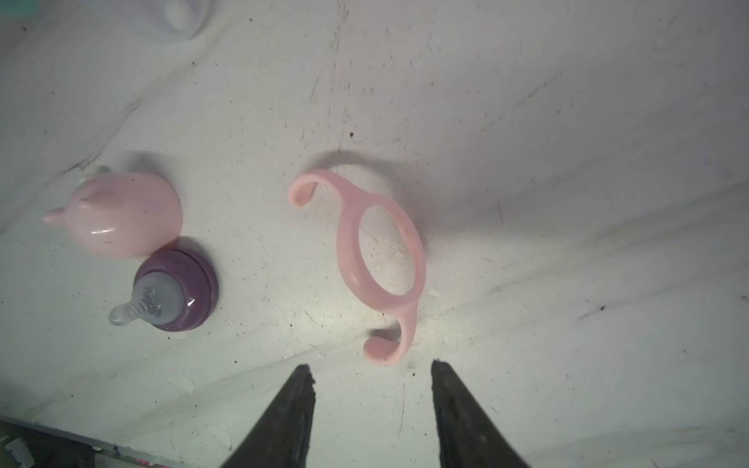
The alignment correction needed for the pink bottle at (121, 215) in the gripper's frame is 18.0 centimetres left and 1.1 centimetres up.
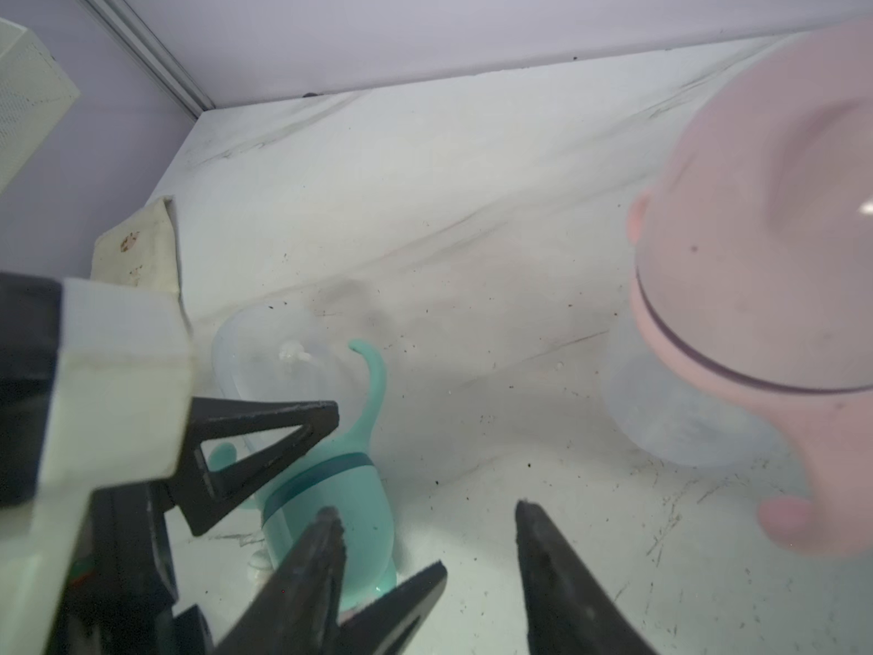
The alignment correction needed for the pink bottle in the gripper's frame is 6.7 centimetres right and 7.1 centimetres up.
